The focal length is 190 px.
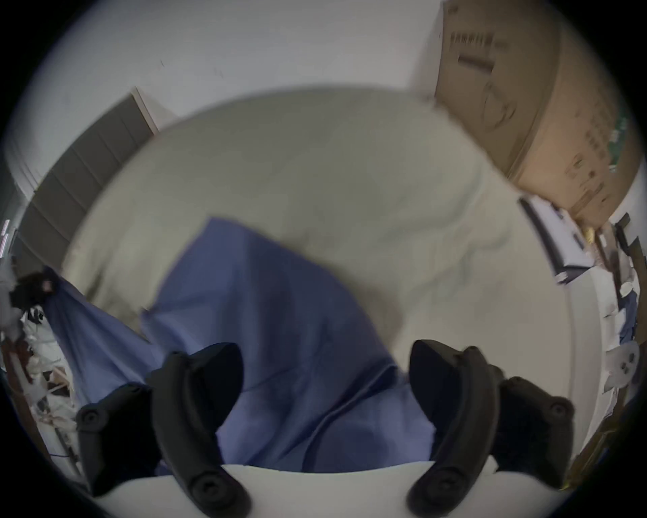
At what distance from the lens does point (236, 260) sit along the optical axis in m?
0.17

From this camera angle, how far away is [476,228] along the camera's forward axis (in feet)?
0.56

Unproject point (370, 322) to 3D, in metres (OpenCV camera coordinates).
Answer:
(0.036, 0.048, 0.138)

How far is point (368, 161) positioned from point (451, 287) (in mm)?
186

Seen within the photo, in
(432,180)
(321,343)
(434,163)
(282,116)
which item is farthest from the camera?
(282,116)

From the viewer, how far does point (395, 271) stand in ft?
0.51

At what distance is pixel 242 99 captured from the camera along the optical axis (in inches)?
20.14

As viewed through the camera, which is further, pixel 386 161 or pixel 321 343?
pixel 386 161

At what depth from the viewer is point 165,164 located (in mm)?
311

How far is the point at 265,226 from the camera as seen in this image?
0.19 meters

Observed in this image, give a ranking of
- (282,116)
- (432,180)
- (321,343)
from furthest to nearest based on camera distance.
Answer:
(282,116)
(432,180)
(321,343)

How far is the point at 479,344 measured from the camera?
0.380 ft

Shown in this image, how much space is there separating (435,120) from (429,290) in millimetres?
438

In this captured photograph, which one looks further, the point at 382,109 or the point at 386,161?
the point at 382,109

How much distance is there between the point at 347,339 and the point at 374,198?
0.14 m

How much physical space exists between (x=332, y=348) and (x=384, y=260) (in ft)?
0.28

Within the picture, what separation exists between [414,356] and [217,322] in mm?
154

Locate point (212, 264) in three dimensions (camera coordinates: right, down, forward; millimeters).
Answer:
(-109, 5, 168)

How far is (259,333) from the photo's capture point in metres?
0.15

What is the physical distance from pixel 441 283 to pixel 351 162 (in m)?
0.18

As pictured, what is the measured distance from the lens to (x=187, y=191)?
0.773 ft

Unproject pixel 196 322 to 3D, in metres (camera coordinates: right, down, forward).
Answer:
(-0.127, 0.063, 0.159)

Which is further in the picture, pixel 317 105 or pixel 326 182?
pixel 317 105
